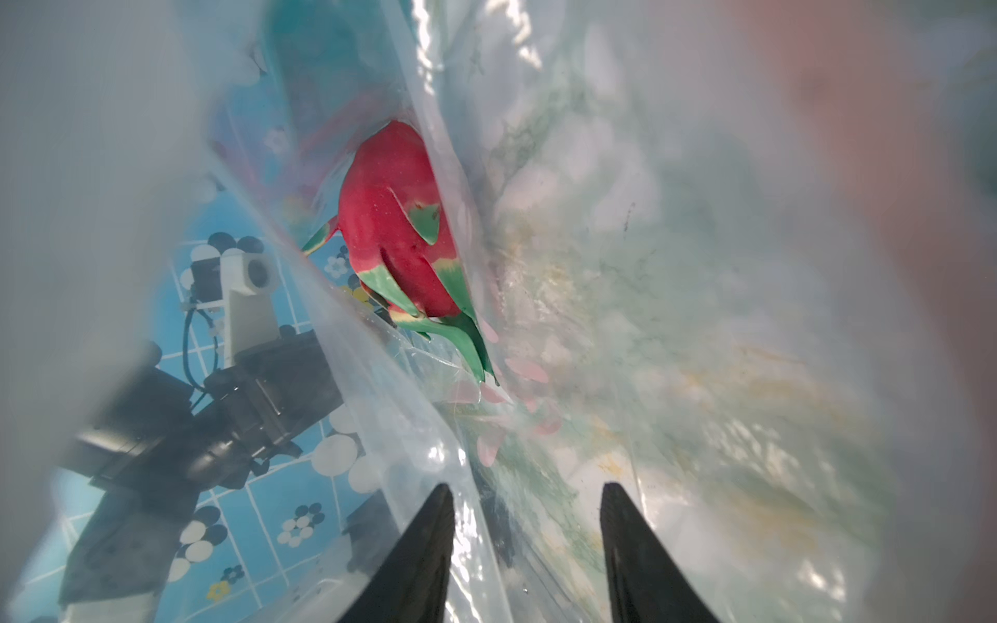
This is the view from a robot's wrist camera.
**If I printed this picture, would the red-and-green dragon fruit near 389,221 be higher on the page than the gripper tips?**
Yes

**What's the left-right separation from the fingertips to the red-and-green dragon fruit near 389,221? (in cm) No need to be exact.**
Left: 8 cm

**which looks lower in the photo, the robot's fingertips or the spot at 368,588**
The spot at 368,588

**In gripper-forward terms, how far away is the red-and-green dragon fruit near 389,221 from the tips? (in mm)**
146 mm

